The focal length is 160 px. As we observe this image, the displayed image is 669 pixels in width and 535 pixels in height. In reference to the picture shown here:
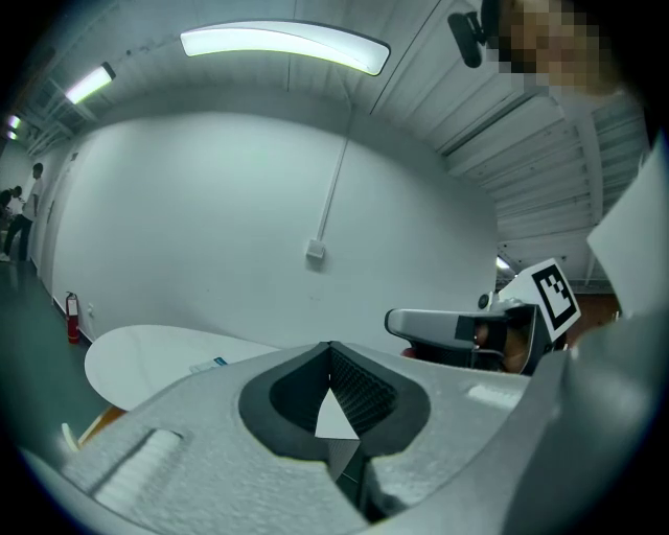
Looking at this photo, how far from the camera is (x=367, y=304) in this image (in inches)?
36.90

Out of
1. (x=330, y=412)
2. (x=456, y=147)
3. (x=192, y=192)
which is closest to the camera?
(x=330, y=412)

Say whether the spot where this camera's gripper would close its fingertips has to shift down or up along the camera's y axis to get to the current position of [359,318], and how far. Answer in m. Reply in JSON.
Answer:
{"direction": "down", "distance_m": 0.259}

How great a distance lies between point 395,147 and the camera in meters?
1.030

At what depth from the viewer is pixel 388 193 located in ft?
3.256

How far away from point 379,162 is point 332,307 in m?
1.044

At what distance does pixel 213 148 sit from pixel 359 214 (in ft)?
3.403

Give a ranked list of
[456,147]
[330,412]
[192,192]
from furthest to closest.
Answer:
[456,147]
[192,192]
[330,412]

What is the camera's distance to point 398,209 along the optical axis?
3.310 feet

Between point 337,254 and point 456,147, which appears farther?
point 456,147

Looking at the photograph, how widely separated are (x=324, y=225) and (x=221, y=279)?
2.118ft

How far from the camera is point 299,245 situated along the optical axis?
0.848m

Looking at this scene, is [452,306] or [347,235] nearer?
[347,235]

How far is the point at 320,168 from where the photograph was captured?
2.896ft

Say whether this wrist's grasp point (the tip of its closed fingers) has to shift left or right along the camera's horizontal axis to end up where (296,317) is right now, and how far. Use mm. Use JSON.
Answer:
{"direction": "left", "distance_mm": 213}

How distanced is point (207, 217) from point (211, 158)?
1.329 ft

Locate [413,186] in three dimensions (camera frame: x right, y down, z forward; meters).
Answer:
(0.607, -0.612, 1.052)

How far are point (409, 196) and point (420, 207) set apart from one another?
123 mm

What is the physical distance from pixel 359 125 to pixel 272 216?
0.971 m

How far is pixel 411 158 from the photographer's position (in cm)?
106.4

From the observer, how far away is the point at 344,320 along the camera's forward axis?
900mm

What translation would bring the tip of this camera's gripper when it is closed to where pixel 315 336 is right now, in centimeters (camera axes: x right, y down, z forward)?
(-11.3, 34.9, 74.6)

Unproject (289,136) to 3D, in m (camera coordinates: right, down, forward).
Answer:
(-0.290, -0.852, 0.837)

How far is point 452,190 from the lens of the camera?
3.850 feet

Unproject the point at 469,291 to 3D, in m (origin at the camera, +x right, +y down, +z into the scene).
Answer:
(1.279, 0.228, 1.205)

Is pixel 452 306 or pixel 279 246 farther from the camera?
pixel 452 306

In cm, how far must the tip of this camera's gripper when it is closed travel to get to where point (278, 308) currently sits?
78.7
